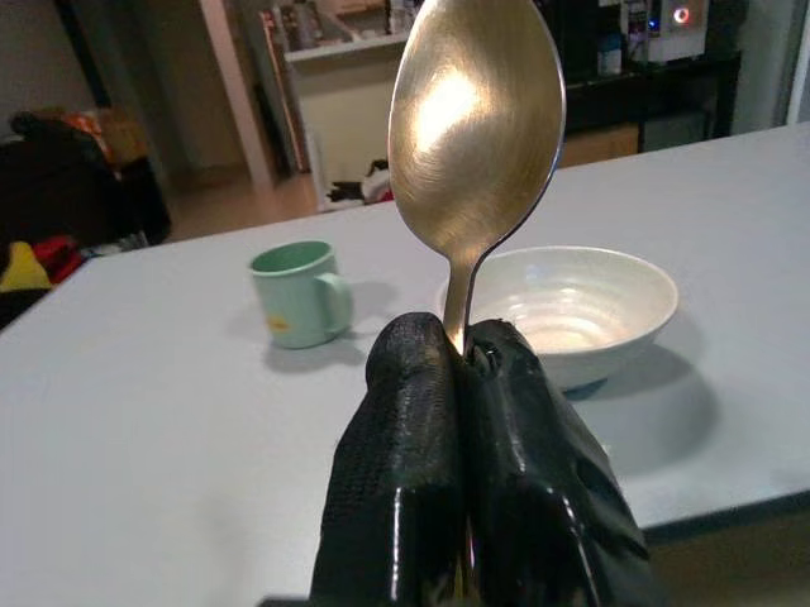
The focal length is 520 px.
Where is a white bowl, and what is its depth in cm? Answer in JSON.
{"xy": [573, 307], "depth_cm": 38.8}
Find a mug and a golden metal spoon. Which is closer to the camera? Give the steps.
Mug: pixel (300, 294), depth: about 44.1 cm
Golden metal spoon: pixel (473, 108), depth: about 11.5 cm
Comparison: 11.5 < 44.1
Closer to the camera: golden metal spoon
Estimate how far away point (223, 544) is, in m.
0.281
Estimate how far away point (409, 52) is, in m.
0.123
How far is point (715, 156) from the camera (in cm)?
83.6
